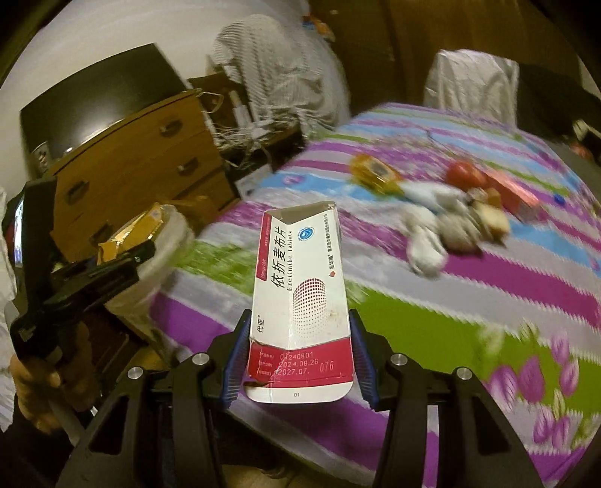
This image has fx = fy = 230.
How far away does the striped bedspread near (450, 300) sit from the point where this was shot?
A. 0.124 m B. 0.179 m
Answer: B
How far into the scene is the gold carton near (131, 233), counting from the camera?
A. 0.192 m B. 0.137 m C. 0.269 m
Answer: A
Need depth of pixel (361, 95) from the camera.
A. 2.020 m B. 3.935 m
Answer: A
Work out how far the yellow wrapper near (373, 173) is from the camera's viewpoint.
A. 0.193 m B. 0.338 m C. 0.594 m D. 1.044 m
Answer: B
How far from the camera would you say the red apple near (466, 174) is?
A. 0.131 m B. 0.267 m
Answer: B
